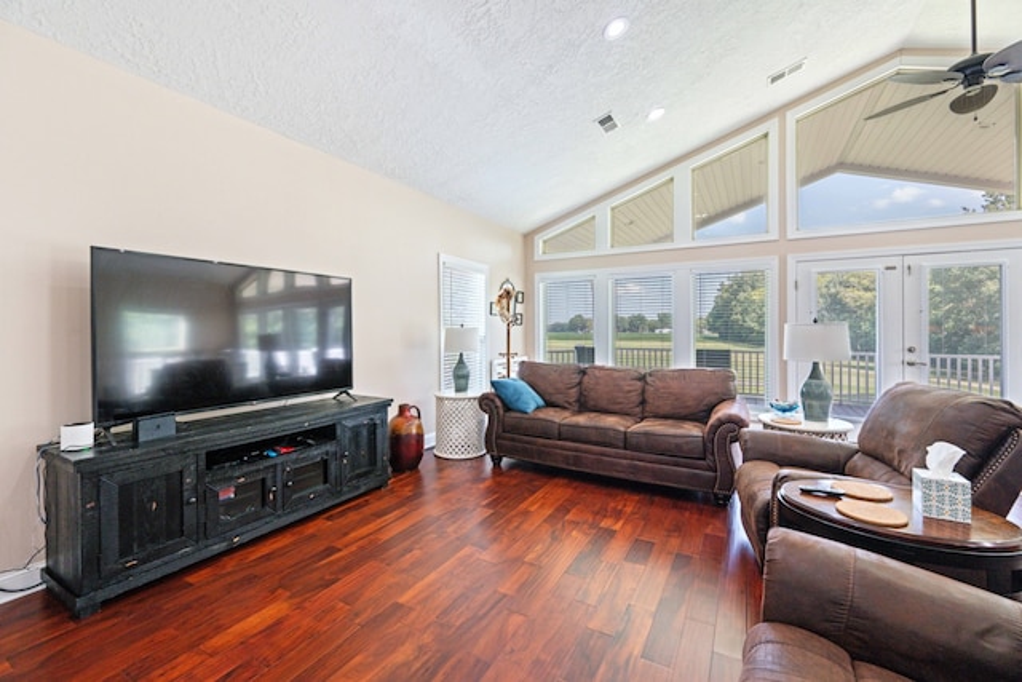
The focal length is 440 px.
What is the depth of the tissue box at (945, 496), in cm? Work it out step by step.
Edge pixels: (912, 496), (972, 496)
Real size ~ 22.2 cm
Size in pixels = 972 - 912 = 60 px
Depth = focal length * real size / size in pixels = 440 * 22.2 / 60 = 162.8 cm
